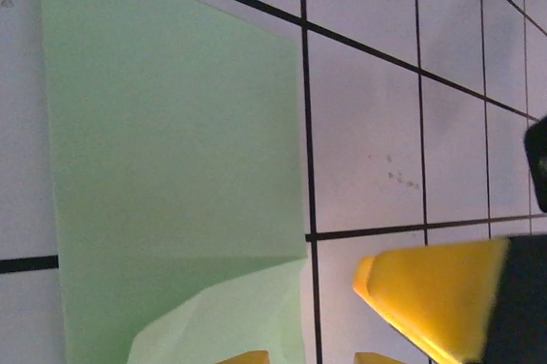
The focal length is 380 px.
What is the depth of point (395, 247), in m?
0.226
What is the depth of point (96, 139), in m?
0.119
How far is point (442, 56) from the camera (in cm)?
26.6
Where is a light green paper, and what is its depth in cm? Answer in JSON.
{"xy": [172, 93], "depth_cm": 13.6}
